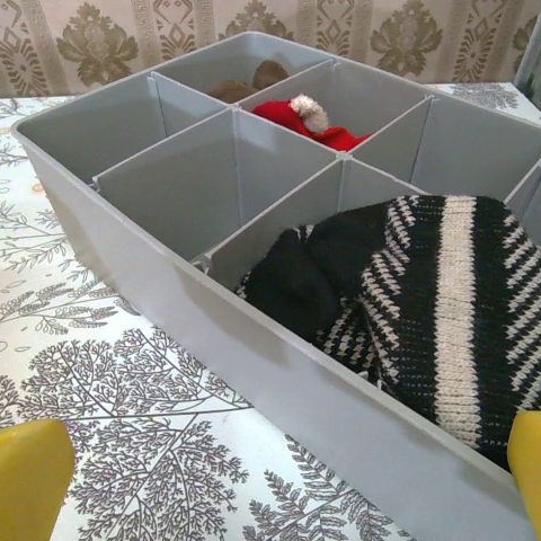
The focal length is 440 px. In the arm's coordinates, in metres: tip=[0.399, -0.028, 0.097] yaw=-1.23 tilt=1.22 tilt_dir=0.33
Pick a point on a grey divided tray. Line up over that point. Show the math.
Grey divided tray: pixel (173, 186)
Spot straight below the gripper: (288, 540)
Offset right in the image ≈ -0.049 m
Offset up in the image ≈ 0.122 m
Image right, in the arm's axes = (cos(yaw), sin(yaw)) = (cos(-1.23), sin(-1.23)) = (0.334, -0.942)
Image up, in the arm's axes = (-sin(yaw), cos(yaw)) = (0.942, 0.334)
Move = offset right × image right + offset up × image up = -0.049 × (0.334, -0.942) + 0.122 × (0.942, 0.334) = (0.099, 0.087) m
New position = tip + move = (0.399, -0.028) + (0.099, 0.087) = (0.498, 0.059) m
Distance to move = √(0.099² + 0.087²) = 0.132 m
Lined up already (within 0.02 m)? 0.132 ≥ 0.02, so no
